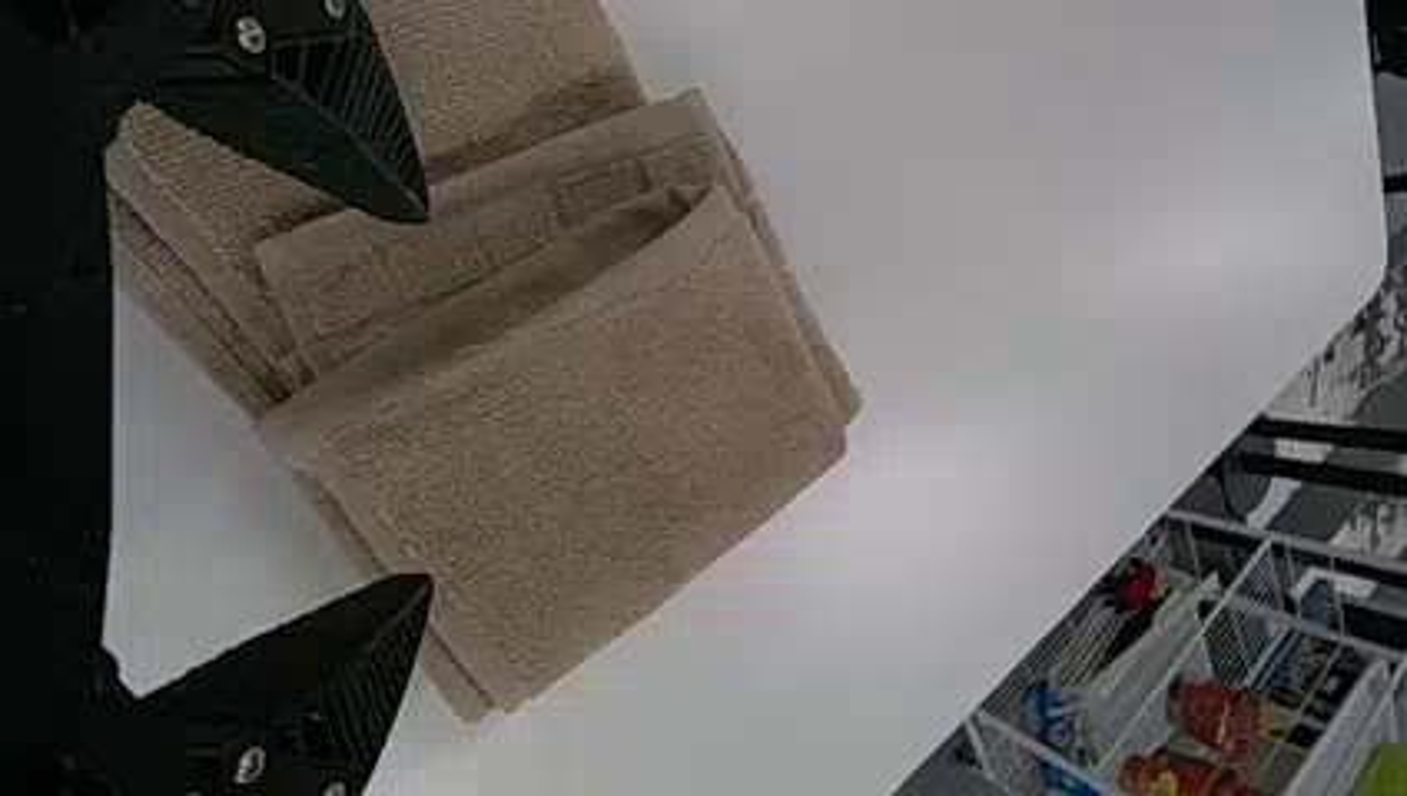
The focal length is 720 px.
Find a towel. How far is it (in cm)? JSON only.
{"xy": [579, 429], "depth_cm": 24.4}
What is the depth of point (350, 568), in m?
0.250
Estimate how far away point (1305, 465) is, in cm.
197.4
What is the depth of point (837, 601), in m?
0.362
